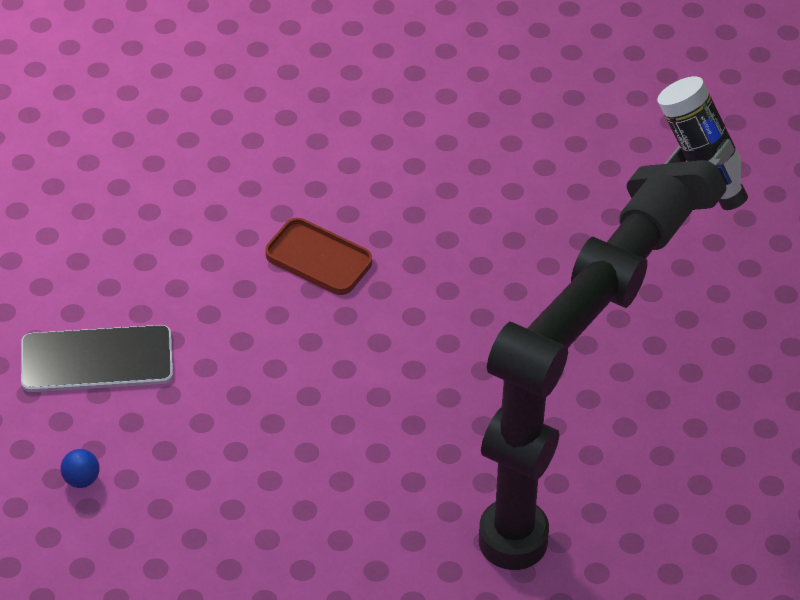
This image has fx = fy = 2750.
### i need the depth for the bottle seen at <701, 131>
2.81 m

### How far off is the phone seen at <96, 358> from whoever took this picture?
2.92 m

### Let me know the depth of the point at <706, 67>.
3.22 m

### As seen in the photo, which lies farther from the camera: the point at <488, 545> or the point at <464, 26>?
the point at <464, 26>

